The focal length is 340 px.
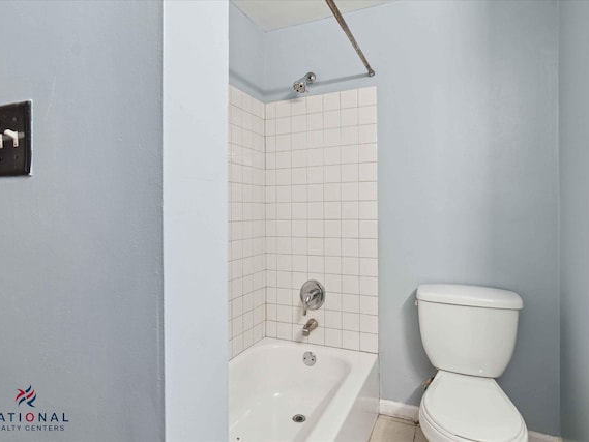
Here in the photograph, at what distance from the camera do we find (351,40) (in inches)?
62.5

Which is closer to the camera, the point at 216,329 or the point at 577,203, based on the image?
the point at 216,329

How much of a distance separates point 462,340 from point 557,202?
788 millimetres

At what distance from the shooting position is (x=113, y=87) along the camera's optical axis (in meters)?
0.47

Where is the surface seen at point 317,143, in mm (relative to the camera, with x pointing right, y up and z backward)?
(139, 467, -2063)

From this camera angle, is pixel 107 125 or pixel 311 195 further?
pixel 311 195

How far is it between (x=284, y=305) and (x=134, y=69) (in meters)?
1.86

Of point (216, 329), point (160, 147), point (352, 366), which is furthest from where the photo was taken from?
point (352, 366)

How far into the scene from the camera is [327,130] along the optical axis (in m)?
2.04

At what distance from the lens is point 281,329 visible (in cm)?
218

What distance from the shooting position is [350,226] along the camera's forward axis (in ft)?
6.51

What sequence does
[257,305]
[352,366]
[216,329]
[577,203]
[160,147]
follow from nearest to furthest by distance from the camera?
[160,147], [216,329], [577,203], [352,366], [257,305]

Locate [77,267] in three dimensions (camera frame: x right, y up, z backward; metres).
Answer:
(-0.31, -0.07, -0.51)

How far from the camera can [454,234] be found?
177 centimetres

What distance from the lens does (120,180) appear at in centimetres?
47

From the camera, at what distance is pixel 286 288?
2159 mm

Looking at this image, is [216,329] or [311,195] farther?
[311,195]

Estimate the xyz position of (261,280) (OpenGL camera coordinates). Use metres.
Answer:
(-0.21, -0.38, -2.19)

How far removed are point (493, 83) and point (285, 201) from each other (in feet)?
4.21

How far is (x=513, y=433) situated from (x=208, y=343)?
1.25 meters

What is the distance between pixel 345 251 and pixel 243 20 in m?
1.48

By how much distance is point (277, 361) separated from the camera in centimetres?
207

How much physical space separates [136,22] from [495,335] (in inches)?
68.6
